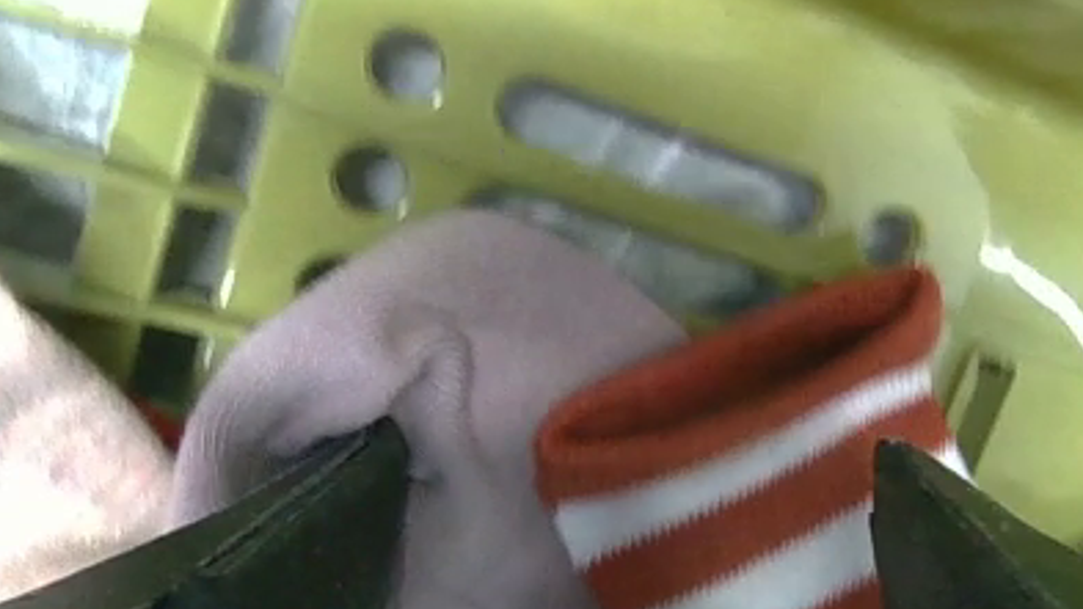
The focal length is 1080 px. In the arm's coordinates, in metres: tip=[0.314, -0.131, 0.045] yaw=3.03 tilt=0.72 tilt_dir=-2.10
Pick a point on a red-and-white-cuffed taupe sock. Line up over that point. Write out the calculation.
Red-and-white-cuffed taupe sock: pixel (701, 475)
Spot straight below the gripper: (634, 460)
Offset right in the picture ~ 0.008 m
Offset up in the picture ~ -0.002 m
Picture right, in the arm's axes = (cos(yaw), sin(yaw)) = (cos(3.03), sin(3.03)) = (-0.994, 0.111)
Picture up, in the arm's axes = (-sin(yaw), cos(yaw)) = (-0.111, -0.994)
Move = offset right * picture right + offset up * picture up = 0.008 * (-0.994, 0.111) + (-0.002) * (-0.111, -0.994) = (-0.008, 0.003) m
Goal = tip + move = (0.314, -0.131) + (-0.008, 0.003) = (0.306, -0.128) m
Length of the move = sqrt((-0.008)**2 + 0.003**2) = 0.009 m
Lined up already (within 0.02 m)? 0.009 < 0.02, so yes
